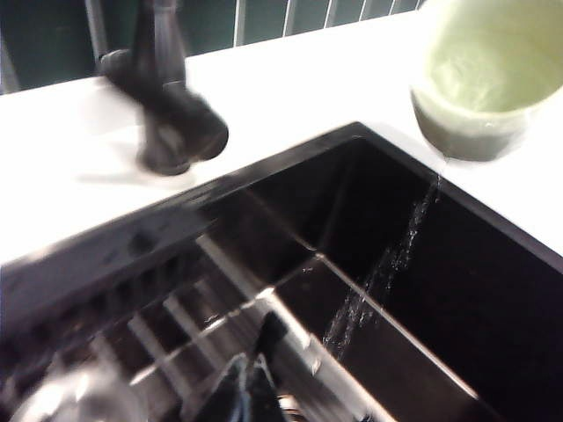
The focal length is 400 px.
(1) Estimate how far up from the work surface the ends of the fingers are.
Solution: I'd estimate 15.7 centimeters.
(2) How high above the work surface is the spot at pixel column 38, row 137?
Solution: Its height is 1.7 centimeters.
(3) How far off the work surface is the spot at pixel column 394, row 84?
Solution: Its height is 0.0 centimeters.
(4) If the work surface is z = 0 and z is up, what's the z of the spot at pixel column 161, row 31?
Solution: It's 12.7 centimeters up.
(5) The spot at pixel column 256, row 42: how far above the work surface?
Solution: It's 5.6 centimeters up.
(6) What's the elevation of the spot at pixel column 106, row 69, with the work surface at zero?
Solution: It's 13.5 centimeters up.
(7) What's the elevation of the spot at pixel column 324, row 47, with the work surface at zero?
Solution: Its height is 4.0 centimeters.
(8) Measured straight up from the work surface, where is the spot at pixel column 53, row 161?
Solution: Its height is 0.0 centimeters.
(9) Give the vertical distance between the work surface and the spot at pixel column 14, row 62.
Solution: Its height is 8.0 centimeters.
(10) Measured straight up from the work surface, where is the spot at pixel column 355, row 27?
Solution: It's 5.4 centimeters up.
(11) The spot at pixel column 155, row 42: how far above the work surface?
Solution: Its height is 12.0 centimeters.
